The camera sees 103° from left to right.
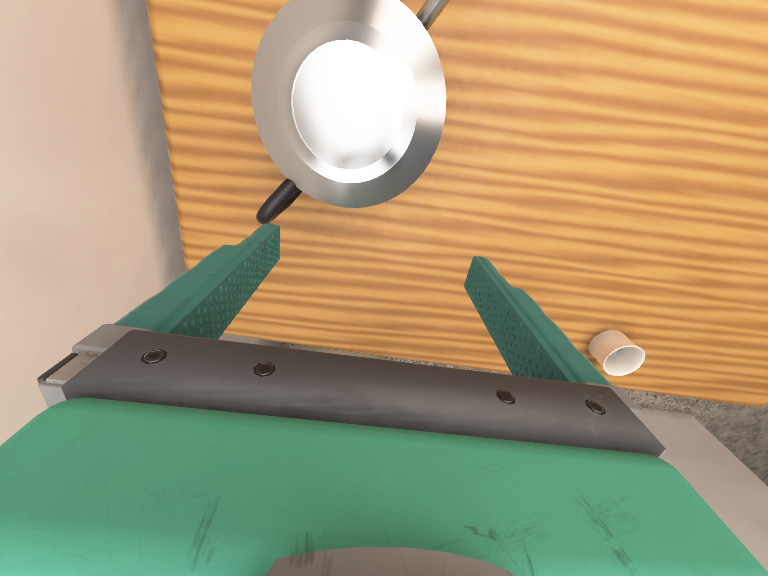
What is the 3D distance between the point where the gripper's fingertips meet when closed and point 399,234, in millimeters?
362

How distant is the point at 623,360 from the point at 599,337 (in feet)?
0.246

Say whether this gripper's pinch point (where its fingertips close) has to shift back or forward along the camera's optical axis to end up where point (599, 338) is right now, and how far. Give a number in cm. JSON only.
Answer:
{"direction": "forward", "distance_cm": 43.9}

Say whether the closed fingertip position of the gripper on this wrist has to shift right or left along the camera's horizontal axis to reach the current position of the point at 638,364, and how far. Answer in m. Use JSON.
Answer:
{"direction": "right", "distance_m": 0.526}

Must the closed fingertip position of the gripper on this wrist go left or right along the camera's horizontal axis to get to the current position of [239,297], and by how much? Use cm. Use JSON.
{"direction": "left", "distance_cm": 6.3}

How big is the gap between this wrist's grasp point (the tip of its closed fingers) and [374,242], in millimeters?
366

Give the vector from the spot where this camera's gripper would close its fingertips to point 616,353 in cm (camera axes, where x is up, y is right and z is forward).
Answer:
(-16.6, 51.8, 46.6)

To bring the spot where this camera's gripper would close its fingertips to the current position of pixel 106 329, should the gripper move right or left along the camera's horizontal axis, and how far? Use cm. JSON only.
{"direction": "left", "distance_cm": 7.3}

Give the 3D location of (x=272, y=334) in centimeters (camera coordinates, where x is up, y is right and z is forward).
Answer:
(-10.2, -24.4, 66.7)

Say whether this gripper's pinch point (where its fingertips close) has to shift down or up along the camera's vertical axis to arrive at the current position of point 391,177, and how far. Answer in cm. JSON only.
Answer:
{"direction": "up", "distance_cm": 9.6}

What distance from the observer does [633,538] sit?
0.050m

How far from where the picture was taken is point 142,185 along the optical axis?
0.504 meters

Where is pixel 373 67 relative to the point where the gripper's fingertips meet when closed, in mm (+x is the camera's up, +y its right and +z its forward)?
(175, -4, 63)

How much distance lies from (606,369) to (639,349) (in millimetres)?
71

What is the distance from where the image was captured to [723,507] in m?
1.345

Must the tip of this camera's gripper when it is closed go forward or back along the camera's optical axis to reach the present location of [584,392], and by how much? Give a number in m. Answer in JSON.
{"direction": "back", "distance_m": 0.125}

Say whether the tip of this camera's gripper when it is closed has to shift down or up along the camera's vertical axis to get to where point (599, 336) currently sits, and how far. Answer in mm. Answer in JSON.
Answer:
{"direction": "down", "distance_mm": 124}

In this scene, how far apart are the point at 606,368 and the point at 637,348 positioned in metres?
0.069

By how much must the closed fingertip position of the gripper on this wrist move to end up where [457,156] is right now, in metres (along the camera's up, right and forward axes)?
(0.194, 0.125, 0.291)

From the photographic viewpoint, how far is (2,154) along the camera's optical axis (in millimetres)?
312
